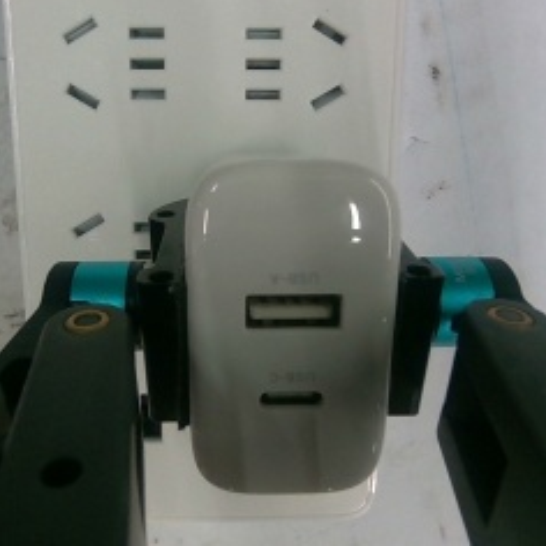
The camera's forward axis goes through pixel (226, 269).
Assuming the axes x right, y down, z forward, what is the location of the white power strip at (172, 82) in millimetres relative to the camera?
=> (-12, -40, 108)
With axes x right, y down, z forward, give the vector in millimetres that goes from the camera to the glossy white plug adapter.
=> (11, -7, 81)
